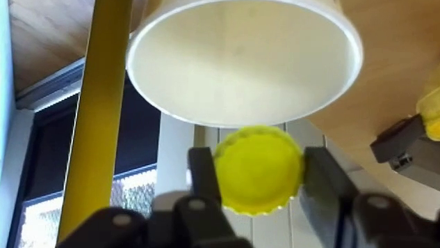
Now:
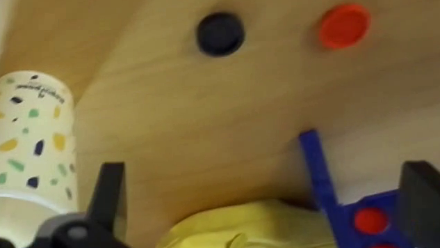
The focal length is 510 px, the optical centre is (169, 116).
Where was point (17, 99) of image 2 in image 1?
out of view
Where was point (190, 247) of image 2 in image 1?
out of view
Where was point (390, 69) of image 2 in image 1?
out of view
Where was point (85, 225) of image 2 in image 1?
on the gripper
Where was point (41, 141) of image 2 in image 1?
out of view
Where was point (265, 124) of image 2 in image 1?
out of view
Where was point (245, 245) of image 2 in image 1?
out of view
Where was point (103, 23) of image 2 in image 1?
out of view
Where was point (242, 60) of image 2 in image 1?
out of view
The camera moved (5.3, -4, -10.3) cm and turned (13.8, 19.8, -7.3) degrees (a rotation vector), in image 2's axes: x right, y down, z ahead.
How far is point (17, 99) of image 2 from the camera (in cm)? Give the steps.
In image 1: out of view, so can't triangulate
Depth: about 32.5 cm
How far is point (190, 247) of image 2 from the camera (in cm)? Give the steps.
In image 1: out of view, so can't triangulate
Depth: about 44.8 cm
